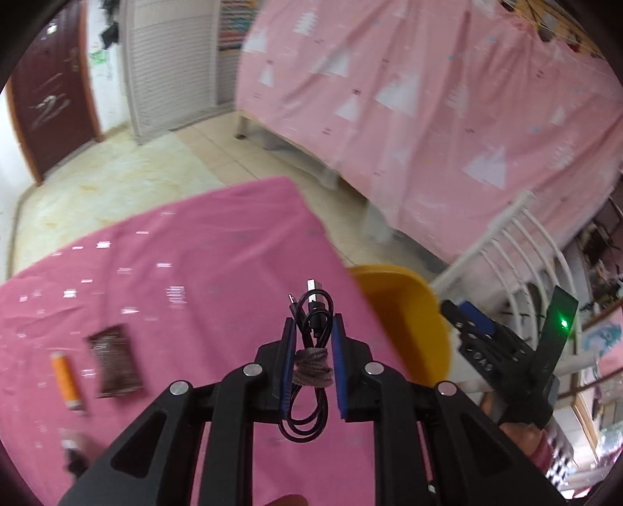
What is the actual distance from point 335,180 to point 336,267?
105.6 cm

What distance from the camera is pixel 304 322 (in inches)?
4.61

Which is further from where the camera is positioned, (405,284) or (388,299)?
(388,299)

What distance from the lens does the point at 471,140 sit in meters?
0.76

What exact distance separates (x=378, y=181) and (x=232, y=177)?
2.896 feet

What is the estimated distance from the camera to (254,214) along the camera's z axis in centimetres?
25.4

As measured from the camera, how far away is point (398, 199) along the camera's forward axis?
98.7cm

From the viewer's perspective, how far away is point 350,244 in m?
1.24

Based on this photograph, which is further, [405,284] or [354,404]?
[405,284]

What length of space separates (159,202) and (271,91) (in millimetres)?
933

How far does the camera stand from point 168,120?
1.47m

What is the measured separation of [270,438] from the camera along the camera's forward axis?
146 mm

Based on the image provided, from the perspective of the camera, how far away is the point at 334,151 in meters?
1.11

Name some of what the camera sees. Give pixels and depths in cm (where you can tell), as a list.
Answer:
- coiled black USB cable (314,311)
- brown snack wrapper (115,360)
- orange lighter (66,380)
- pink tablecloth (175,273): 20.1 cm

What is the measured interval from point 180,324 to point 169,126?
2139 millimetres

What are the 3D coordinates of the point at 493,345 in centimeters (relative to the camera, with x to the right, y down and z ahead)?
(16.5, 7.4, 16.3)

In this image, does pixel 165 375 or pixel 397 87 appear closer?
pixel 165 375

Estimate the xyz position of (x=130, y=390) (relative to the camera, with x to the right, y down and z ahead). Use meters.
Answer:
(-0.151, 0.104, 0.134)
